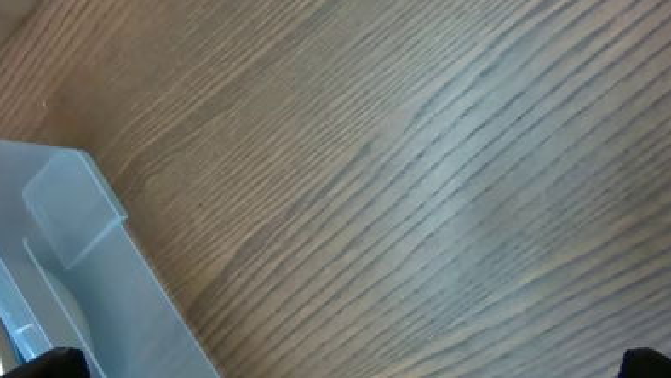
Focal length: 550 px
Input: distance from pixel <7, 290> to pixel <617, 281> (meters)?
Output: 0.320 m
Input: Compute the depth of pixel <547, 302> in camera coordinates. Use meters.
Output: 0.311 m
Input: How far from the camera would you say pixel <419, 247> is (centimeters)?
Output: 33.6 cm
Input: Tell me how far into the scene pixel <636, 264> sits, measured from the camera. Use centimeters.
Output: 29.4 cm
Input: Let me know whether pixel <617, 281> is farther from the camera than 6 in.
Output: yes
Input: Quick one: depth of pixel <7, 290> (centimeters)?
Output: 28.2 cm
